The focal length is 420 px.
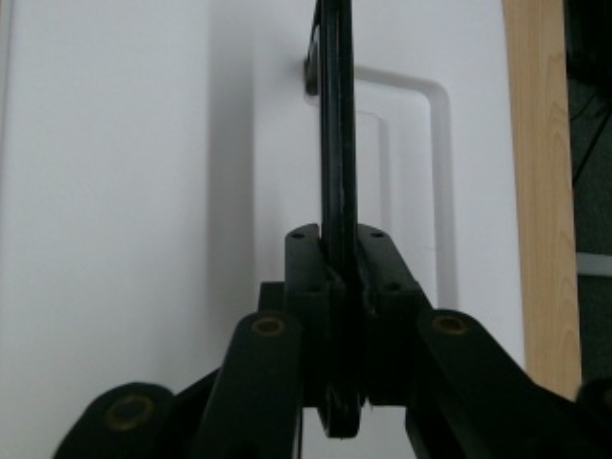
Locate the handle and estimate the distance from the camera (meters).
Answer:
(335, 123), 0.102 meters

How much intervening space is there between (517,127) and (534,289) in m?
0.146

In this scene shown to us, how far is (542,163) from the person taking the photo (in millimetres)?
382

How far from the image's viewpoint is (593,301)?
1311mm

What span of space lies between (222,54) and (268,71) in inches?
1.03

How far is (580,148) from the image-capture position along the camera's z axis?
52.99 inches

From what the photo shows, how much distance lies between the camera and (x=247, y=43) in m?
0.229

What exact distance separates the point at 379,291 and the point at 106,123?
0.176 meters

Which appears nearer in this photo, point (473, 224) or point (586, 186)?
point (473, 224)

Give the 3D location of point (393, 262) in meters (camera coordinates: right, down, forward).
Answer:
(0.019, 0.007, 0.092)

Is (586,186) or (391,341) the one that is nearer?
(391,341)

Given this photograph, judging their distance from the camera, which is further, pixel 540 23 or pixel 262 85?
pixel 540 23

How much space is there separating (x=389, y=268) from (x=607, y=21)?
172.8cm

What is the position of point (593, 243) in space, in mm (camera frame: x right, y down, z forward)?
(925, 46, 1342)

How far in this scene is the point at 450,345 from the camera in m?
0.069

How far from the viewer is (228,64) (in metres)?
0.224

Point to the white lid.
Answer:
(132, 192)

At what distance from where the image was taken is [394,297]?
8.0cm

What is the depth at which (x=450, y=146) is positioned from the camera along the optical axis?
0.891 ft
